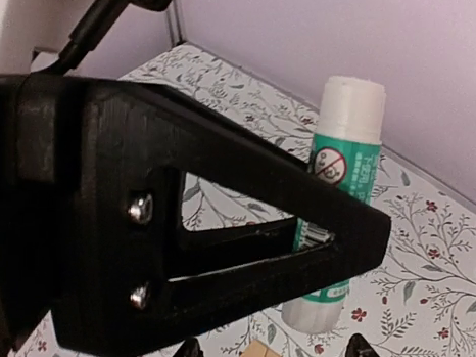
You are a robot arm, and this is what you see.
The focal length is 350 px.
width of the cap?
1.7 centimetres
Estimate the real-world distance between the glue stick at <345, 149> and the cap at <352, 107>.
1.1 centimetres
